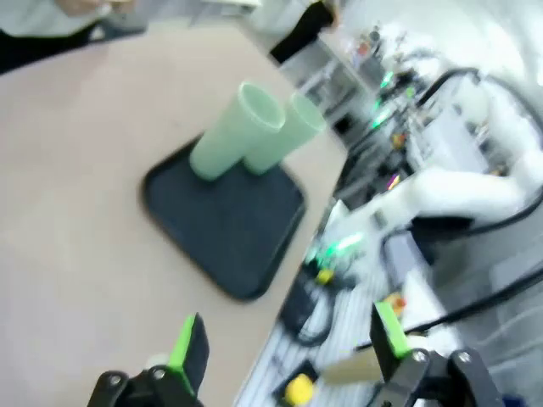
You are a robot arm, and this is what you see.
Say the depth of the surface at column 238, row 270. It's roughly 48.5 centimeters from the lens.
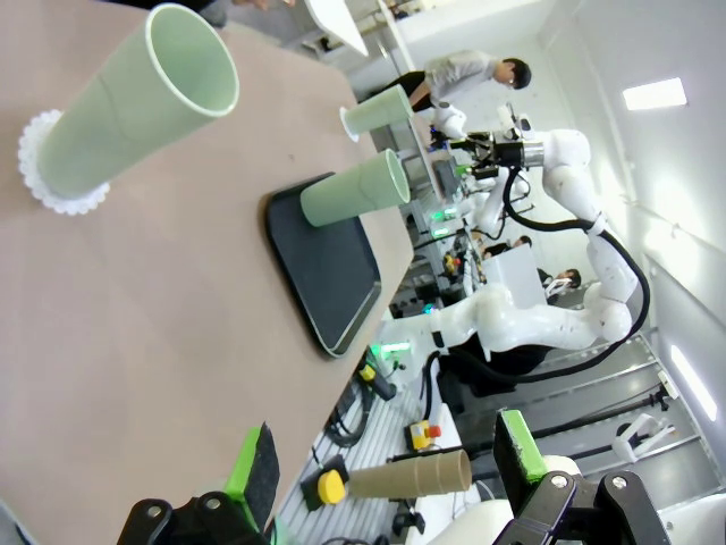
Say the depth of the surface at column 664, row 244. It's roughly 314.0 centimeters from the lens.
